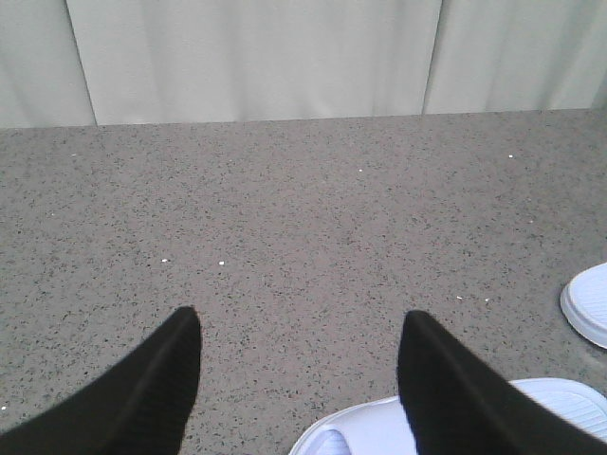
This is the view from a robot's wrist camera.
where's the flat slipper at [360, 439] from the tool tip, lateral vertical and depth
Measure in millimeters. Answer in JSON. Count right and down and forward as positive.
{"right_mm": 37, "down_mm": 164, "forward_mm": 125}
